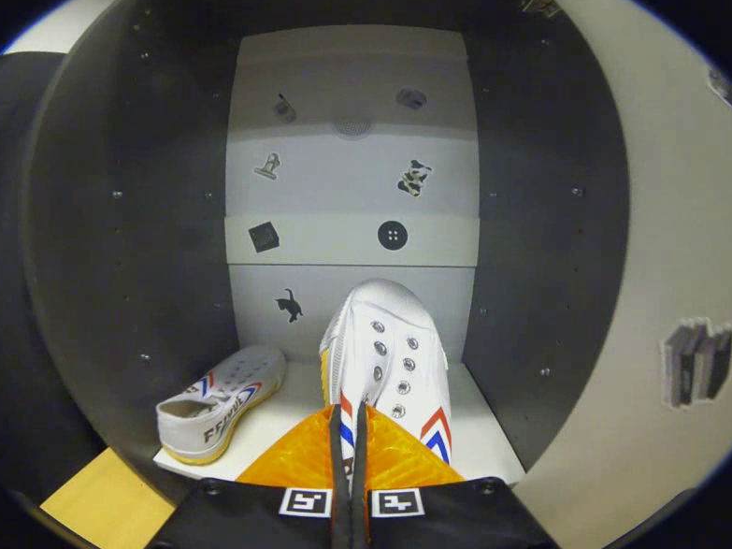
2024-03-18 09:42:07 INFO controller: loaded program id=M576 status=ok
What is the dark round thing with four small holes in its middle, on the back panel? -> A picture of a button
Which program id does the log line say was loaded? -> M576
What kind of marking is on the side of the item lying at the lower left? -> Red and blue stripes with lettering
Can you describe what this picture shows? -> A gripper with orange fingers is at a pair of white sneakers in a dark-sided cabinet whose pale back is decorated with small stickers.
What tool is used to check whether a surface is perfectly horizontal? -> A spirit level
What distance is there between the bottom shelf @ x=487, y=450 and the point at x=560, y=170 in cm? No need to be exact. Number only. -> 30
